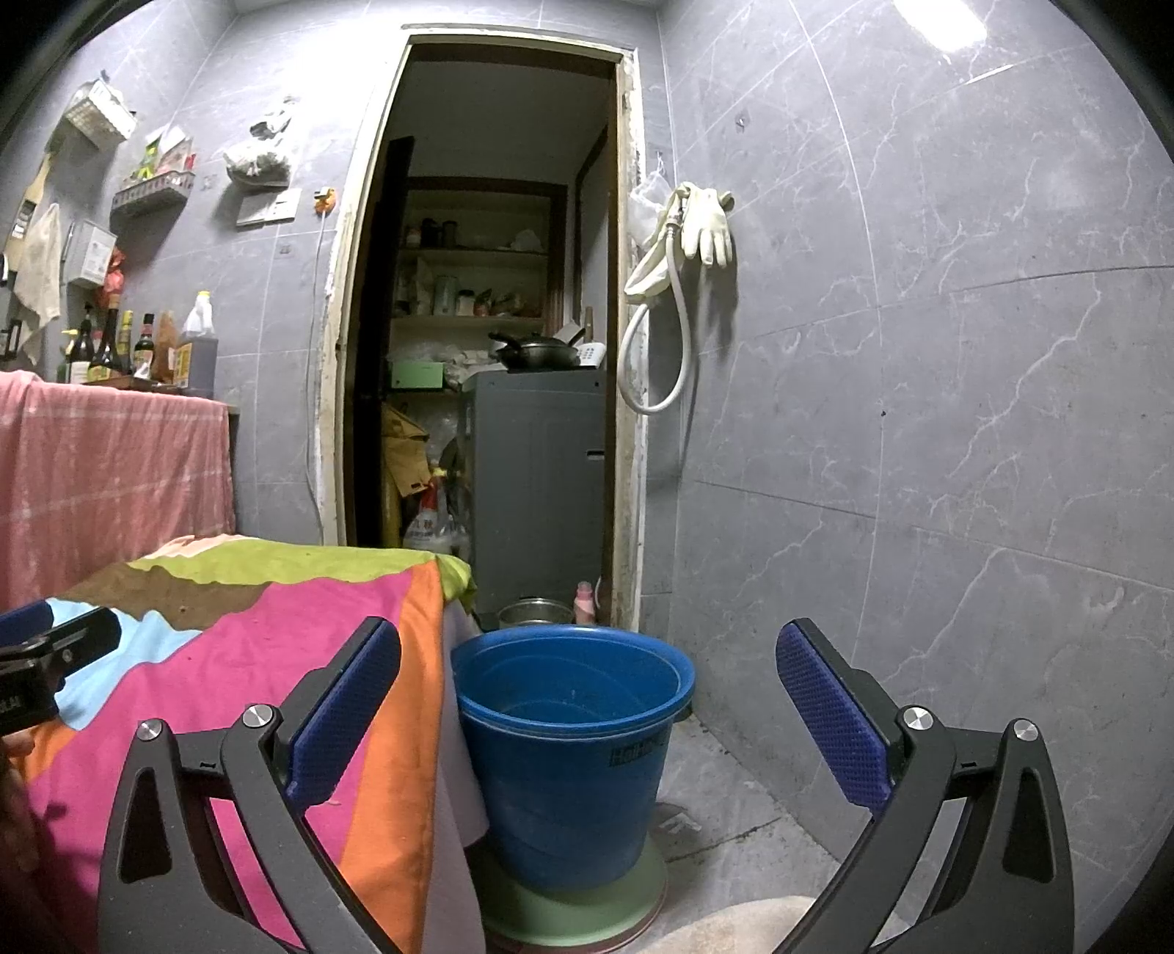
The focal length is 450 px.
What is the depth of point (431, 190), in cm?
190.5
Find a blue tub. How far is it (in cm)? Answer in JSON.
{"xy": [569, 713], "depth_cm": 55.9}
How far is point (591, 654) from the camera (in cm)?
55.6
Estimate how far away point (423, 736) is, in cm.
24.2
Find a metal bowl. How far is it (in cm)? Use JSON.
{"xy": [532, 610], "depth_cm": 130.6}
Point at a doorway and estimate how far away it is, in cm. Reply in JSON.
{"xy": [499, 140], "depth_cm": 162.7}
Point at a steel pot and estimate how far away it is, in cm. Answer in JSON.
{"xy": [536, 352], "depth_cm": 152.1}
